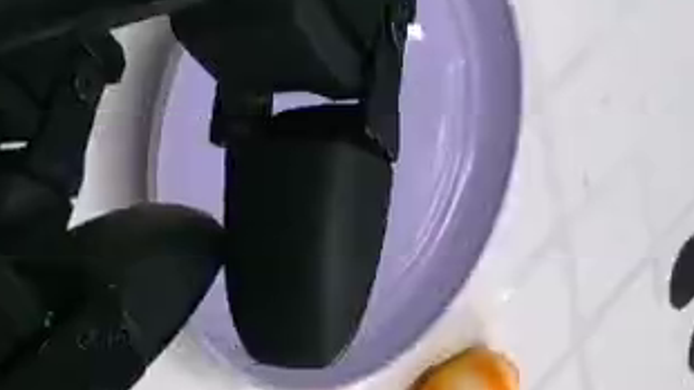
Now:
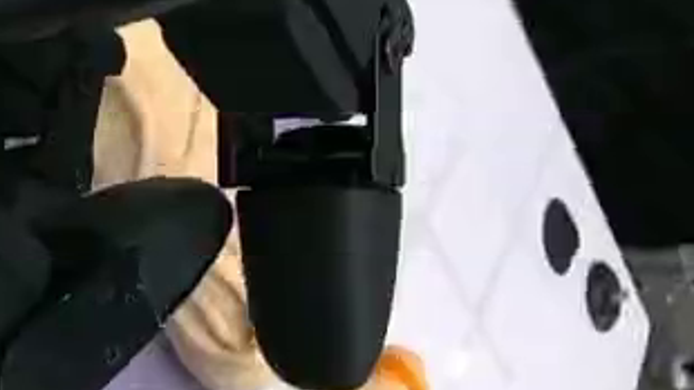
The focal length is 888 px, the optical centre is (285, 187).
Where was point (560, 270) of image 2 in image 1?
[678, 305]
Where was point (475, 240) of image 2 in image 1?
[607, 261]
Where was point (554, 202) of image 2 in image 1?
out of view
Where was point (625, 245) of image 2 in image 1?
out of view
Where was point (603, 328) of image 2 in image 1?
out of view
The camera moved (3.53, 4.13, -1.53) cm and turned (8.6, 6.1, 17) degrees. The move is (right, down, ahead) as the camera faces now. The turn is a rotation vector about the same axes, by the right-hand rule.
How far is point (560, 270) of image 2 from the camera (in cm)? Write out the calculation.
Match in image 1: (678, 305)
Lens distortion: small
Without the rotation = (678, 305) rotated by (-8.6, -6.1, -17) degrees = (614, 329)
Shift in y = 329 - 270 = 59 px
Pixels from centre = 329 - 187 = 142 px
Depth = (focal length * move down - pixels from centre * move ahead) / shift = (888 * 4.13 - 142 * (-1.53)) / 59 = (3667.44 - (-217.26)) / 59 = 3884.7 / 59 = 65.8 cm
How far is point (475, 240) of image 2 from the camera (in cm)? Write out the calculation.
Match in image 1: (607, 261)
Lens distortion: small
Without the rotation = (607, 261) rotated by (-8.6, -6.1, -17) degrees = (536, 308)
Shift in y = 308 - 240 = 68 px
Pixels from centre = 308 - 187 = 121 px
Depth = (focal length * move down - pixels from centre * move ahead) / shift = (888 * 4.13 - 121 * (-1.53)) / 68 = (3667.44 - (-185.13)) / 68 = 3852.57 / 68 = 56.7 cm
